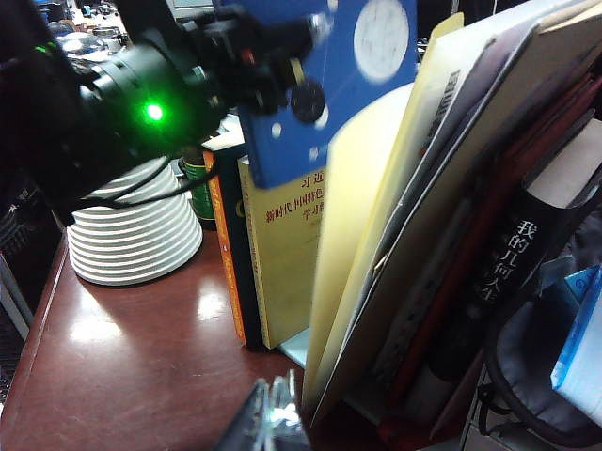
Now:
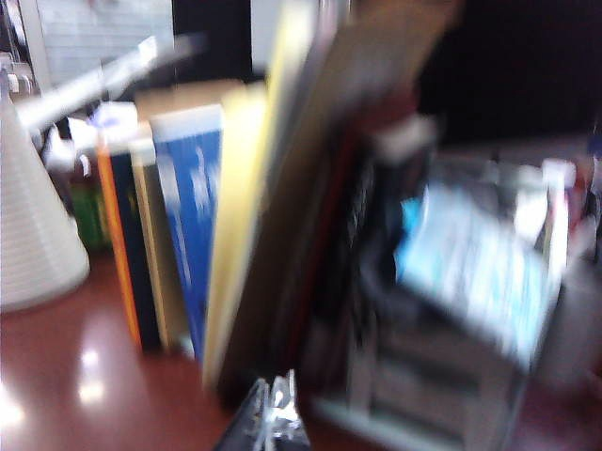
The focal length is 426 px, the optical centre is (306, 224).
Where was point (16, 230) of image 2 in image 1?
[135, 211]
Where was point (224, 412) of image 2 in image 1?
[322, 437]
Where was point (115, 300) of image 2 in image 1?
[224, 281]
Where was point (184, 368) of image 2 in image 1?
[285, 374]
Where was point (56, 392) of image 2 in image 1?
[168, 382]
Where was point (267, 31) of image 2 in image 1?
out of view
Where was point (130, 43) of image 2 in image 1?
out of view
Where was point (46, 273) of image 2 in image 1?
[163, 250]
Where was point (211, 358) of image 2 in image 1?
[311, 384]
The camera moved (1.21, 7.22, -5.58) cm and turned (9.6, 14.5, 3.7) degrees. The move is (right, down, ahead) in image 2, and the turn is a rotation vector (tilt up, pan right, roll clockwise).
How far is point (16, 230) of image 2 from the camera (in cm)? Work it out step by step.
In image 1: (135, 211)
Lens distortion: small
Corrected for the turn = (135, 211) rotated by (-9.6, -14.5, -3.7) degrees = (-9, 304)
Parallax in y = 304 − 230 = 74 px
Pixels from centre = 304 − 224 = 80 px
Depth = (focal length × move down − pixels from centre × move ahead) / parallax = (426 × 7.22 − 80 × (-5.58)) / 74 = (3075.72 − (-446.4)) / 74 = 3522.12 / 74 = 47.6 cm
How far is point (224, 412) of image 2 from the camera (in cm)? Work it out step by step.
In image 1: (322, 437)
Lens distortion: small
Corrected for the turn = (322, 437) rotated by (-9.6, -14.5, -3.7) degrees = (227, 543)
Parallax in y = 543 − 412 = 131 px
Pixels from centre = 543 − 224 = 319 px
Depth = (focal length × move down − pixels from centre × move ahead) / parallax = (426 × 7.22 − 319 × (-5.58)) / 131 = (3075.72 − (-1780.02)) / 131 = 4855.74 / 131 = 37.1 cm
